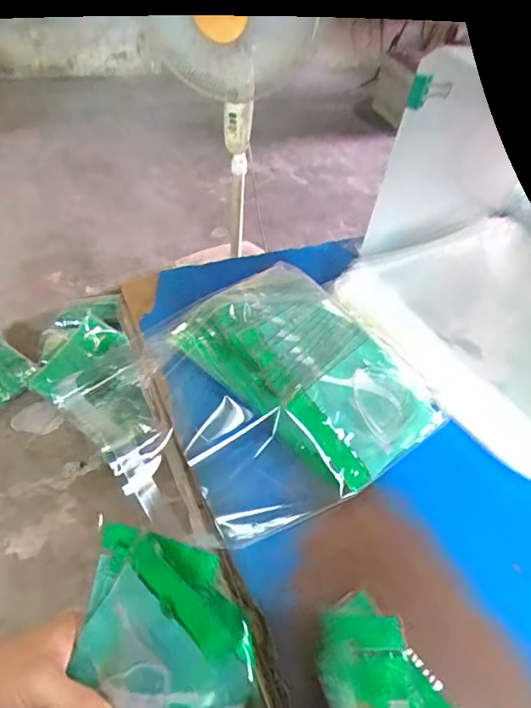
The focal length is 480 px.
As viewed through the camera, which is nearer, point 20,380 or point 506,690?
point 506,690

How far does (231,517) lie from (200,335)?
0.19 metres

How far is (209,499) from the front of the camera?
1.270 feet

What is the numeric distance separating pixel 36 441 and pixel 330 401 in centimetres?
105.5

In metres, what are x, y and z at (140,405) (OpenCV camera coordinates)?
(-0.133, 0.055, 0.510)

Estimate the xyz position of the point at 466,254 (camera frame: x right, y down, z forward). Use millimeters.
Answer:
(302, -150, 721)

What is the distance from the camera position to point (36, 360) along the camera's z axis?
1.39 metres

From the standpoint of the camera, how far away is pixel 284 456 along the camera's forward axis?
0.41m

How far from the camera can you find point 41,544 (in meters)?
1.09

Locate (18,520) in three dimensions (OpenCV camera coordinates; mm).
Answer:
(-583, 393, 1130)

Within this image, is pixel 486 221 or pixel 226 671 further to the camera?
pixel 486 221

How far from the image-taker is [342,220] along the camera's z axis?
5.888ft

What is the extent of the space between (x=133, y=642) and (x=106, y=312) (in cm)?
111.5

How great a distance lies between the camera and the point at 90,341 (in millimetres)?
1323

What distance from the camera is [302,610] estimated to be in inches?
14.43

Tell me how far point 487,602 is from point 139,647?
270 mm

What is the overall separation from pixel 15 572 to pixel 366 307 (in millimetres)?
978

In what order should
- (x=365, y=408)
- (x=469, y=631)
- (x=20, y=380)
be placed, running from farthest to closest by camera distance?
(x=20, y=380), (x=365, y=408), (x=469, y=631)

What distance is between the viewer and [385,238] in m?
0.64

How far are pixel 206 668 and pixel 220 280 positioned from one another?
412 mm

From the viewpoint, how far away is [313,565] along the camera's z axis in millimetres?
379

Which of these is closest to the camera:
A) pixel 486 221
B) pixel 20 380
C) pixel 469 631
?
pixel 469 631

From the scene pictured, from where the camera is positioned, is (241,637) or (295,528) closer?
(241,637)
